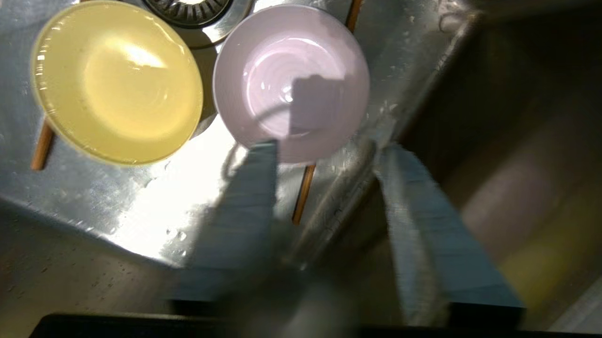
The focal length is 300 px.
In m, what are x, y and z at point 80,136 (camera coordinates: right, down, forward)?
(-0.175, -0.026, 0.235)

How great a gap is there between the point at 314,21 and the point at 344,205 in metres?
0.175

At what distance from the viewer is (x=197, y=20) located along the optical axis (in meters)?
0.254

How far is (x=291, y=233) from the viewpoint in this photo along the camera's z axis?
0.321 m

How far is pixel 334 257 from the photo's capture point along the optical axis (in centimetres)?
32.0

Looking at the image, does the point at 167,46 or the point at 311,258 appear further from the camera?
the point at 311,258

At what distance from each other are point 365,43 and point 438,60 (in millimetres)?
69

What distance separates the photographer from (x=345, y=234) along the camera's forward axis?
318 mm

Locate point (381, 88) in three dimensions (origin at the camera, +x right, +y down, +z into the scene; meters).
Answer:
(0.072, -0.076, 0.285)

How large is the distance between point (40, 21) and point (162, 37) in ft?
0.379

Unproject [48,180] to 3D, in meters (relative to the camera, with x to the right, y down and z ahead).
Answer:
(-0.241, 0.009, 0.284)

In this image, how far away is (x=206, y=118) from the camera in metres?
0.283

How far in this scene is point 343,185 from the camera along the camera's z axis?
1.022 ft

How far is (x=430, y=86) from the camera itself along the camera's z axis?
283mm

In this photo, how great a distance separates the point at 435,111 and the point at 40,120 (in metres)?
0.358

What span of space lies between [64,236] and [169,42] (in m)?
0.219

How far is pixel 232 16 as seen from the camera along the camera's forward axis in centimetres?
25.6

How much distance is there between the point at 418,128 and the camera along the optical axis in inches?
11.52

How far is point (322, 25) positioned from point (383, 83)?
7.9 centimetres
